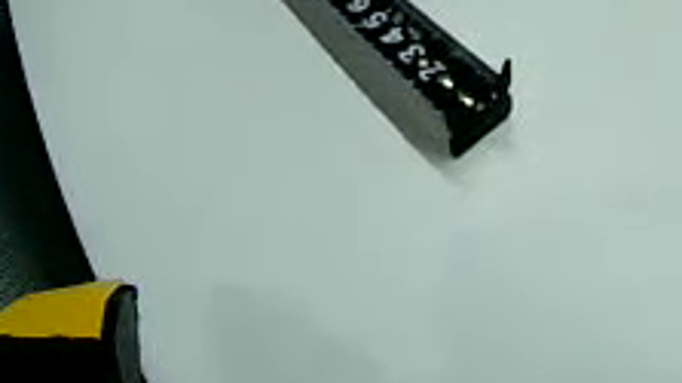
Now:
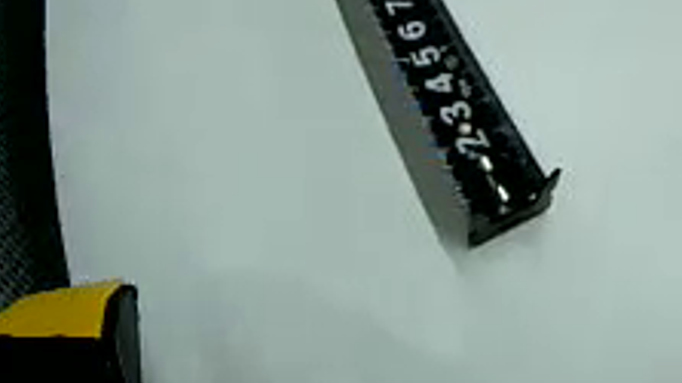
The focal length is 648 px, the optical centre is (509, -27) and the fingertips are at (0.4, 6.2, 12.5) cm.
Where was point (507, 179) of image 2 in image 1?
[470, 89]
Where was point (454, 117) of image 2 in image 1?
[411, 57]
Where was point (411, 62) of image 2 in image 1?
[364, 26]
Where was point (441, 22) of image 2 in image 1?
out of view
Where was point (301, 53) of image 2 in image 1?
[264, 53]
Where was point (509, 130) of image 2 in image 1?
[460, 52]
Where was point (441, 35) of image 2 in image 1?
[385, 1]
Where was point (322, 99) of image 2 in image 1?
[292, 83]
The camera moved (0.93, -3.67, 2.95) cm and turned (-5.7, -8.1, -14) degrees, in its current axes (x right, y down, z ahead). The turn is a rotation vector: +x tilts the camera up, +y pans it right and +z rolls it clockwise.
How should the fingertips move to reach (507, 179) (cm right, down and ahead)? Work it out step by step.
Same point in image 1: (470, 89)
Lens distortion: small
With the camera's turn undone = (470, 89) rotated by (5.7, 8.1, 14) degrees = (542, 22)
Shift in y = 22 - 179 = -157 px
Pixels from centre = 22 - (-27) = 49 px
Depth = (focal length * move down - pixels from centre * move ahead) / shift = (648 * (-3.67) - 49 * 2.95) / (-157) = (-2378.16 - 144.55) / (-157) = -2522.71 / (-157) = 16.1 cm
Right of the camera ≈ 0.0 cm
Down from the camera ≈ 5.3 cm
From the fingertips = (right, down, depth) - fingertips = (0.0, 5.3, 16.1) - (0.4, 6.2, 12.5) = (-0.4, -0.9, 3.6) cm
Would closing now pinch that exact spot? no
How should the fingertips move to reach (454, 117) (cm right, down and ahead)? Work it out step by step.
Same point in image 1: (411, 57)
Lens distortion: small
With the camera's turn undone = (411, 57) rotated by (5.7, 8.1, 14) degrees = (494, -23)
Shift in y = -23 - 117 = -140 px
Pixels from centre = -23 - (-27) = 4 px
Depth = (focal length * move down - pixels from centre * move ahead) / shift = (648 * (-3.67) - 4 * 2.95) / (-140) = (-2378.16 - 11.8) / (-140) = -2389.96 / (-140) = 17.1 cm
Right of the camera = (x - centre x) * depth / focal length = (454 - 509) * 17.1 / 648 = -1.5 cm
Down from the camera = (y - centre y) * depth / focal length = (117 - (-27)) * 17.1 / 648 = 3.8 cm
From the fingertips = (right, down, depth) - fingertips = (-1.5, 3.8, 17.1) - (0.4, 6.2, 12.5) = (-1.9, -2.4, 4.6) cm
Would closing now pinch that exact spot? no
